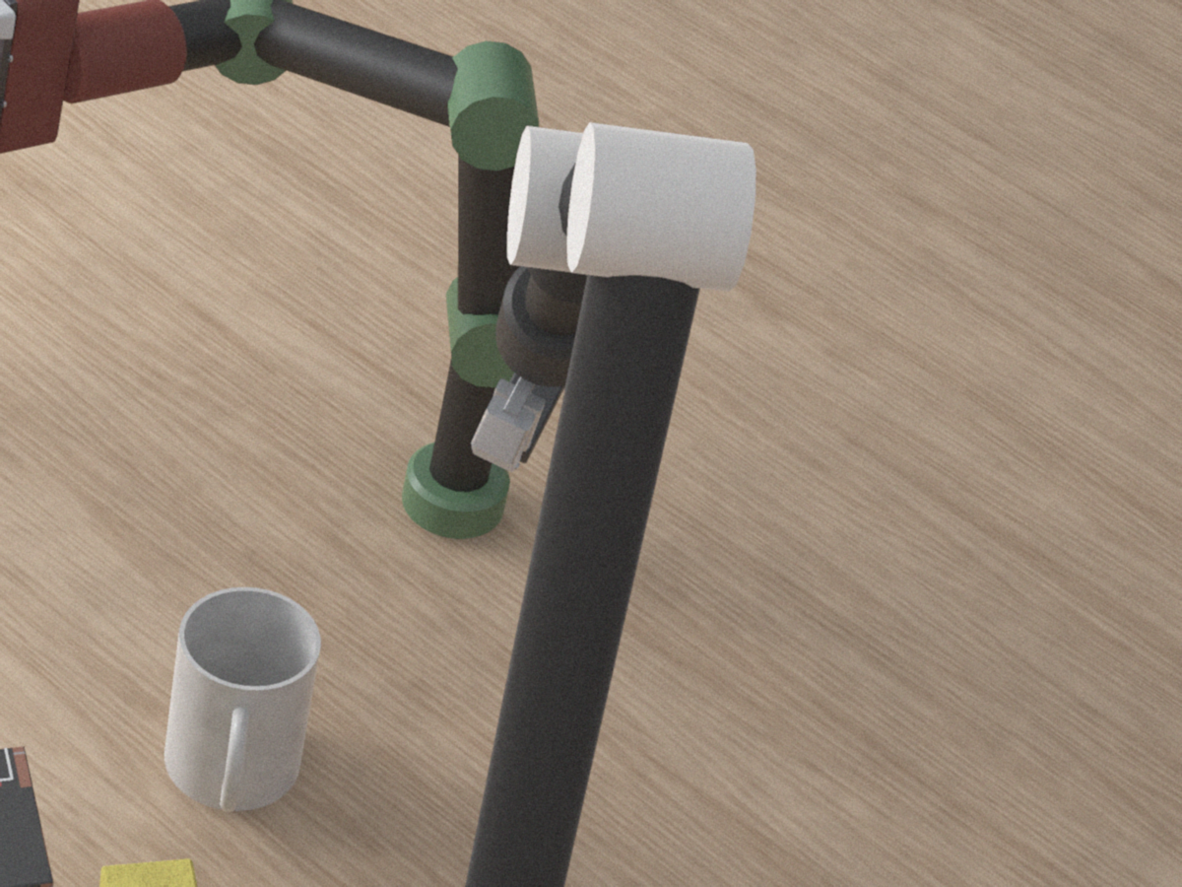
### Distance from the mug at pixel (233,722) to the surface at (611,502)? Answer in metres. Reply in plain English.
Roughly 0.42 m.

### From the camera's point of view, which is nearer: the surface at (527,875) or the surface at (70,129)? Reply in plain English.
The surface at (527,875), I think.

### Estimate how far the surface at (70,129) lies from the surface at (527,875) in the physical scene. Answer in metres. Reply in plain English.
Around 0.99 m.

### Would you say the mug at pixel (233,722) sits under 2 m away from the camera?
yep

